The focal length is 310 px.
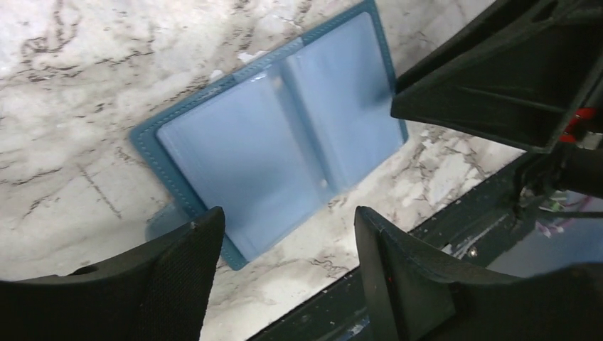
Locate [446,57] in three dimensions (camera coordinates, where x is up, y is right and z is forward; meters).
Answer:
(0.066, 0.080, 0.172)

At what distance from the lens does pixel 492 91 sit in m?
0.15

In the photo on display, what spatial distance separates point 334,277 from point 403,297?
0.565ft

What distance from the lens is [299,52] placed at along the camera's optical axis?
0.17 m

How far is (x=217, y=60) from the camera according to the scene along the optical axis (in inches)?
6.02

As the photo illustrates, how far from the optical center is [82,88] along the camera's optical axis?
0.13 m

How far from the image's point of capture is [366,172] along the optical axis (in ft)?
0.71

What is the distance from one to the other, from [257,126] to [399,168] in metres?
0.13

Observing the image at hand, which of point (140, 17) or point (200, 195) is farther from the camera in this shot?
point (200, 195)

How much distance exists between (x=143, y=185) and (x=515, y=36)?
0.18m

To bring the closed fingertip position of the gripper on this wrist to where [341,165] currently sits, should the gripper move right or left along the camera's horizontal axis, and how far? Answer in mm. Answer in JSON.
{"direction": "right", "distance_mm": 32}

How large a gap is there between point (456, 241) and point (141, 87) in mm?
316

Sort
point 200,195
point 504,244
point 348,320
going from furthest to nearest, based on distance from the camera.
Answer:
point 504,244 → point 348,320 → point 200,195

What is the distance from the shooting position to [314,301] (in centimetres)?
24.1

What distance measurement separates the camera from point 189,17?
5.56 inches

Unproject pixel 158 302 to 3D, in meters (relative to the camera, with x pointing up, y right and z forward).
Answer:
(-0.033, -0.037, 0.078)

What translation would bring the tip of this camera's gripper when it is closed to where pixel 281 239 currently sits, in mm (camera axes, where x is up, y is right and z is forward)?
(-23, -8, 47)

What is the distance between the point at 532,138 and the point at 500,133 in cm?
1.4

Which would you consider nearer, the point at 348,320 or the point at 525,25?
the point at 525,25

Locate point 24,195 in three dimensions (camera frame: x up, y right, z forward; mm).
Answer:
(-9, -119, 130)

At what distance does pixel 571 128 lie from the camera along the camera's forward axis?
148 millimetres

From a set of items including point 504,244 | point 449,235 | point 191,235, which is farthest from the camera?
point 504,244

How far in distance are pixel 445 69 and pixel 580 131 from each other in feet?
0.23

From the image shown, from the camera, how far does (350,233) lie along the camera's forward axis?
23.8 centimetres

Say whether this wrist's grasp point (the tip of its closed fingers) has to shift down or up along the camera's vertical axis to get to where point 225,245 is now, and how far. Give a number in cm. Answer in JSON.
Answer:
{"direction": "down", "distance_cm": 2.2}

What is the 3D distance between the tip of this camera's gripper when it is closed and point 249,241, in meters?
0.04

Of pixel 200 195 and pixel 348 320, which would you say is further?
pixel 348 320
